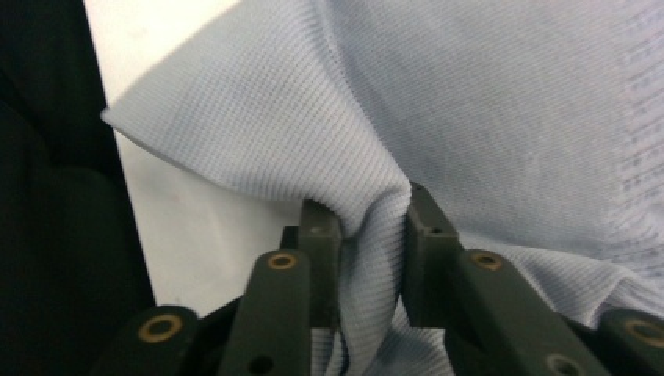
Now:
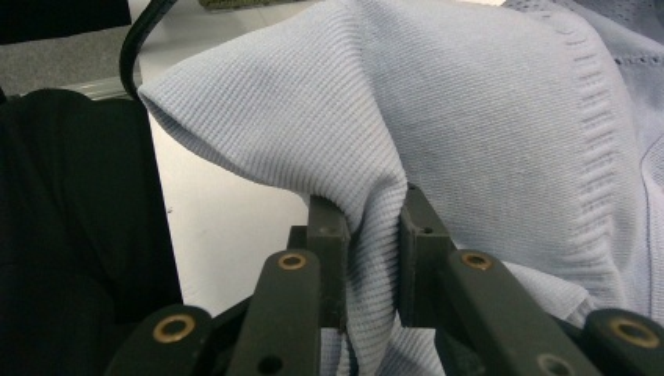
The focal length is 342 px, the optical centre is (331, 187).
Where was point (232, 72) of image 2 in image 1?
moved
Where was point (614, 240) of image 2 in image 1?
out of view
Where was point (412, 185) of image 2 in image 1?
moved
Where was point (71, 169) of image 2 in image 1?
out of view
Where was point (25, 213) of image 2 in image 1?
out of view
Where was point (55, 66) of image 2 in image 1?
out of view
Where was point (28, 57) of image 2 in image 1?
out of view
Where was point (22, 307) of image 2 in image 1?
out of view
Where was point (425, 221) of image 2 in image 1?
on the gripper
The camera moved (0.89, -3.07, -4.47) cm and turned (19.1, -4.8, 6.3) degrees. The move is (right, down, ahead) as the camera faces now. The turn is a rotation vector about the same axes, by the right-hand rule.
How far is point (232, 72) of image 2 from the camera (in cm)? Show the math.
In image 1: it moved, so can't triangulate
Estimated depth ~ 8.6 cm
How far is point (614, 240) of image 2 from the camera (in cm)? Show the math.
In image 1: out of view, so can't triangulate
Estimated depth ~ 11.3 cm
